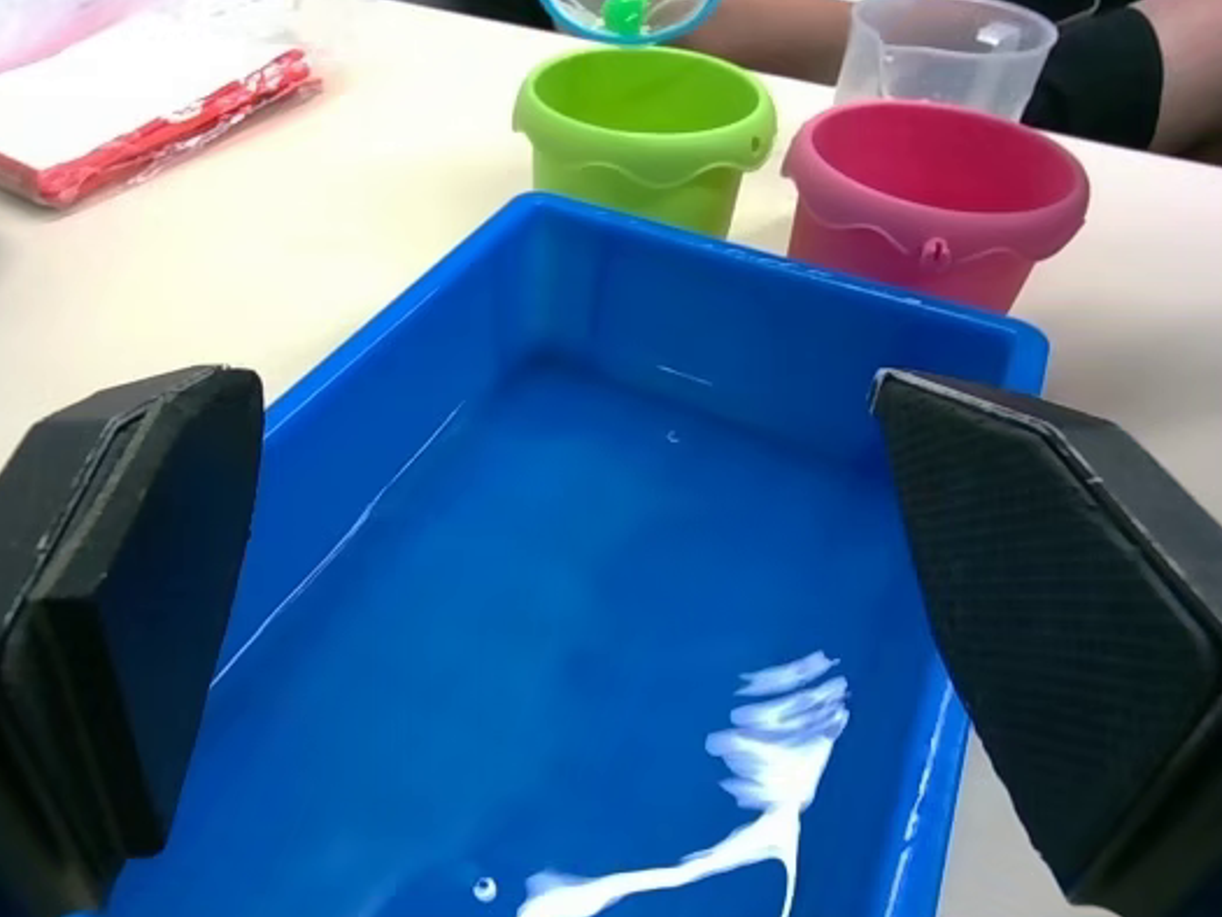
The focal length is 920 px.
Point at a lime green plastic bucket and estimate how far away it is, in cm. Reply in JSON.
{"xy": [613, 147], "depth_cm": 36.3}
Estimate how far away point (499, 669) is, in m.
0.274
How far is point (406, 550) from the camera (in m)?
0.301
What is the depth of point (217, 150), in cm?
57.6
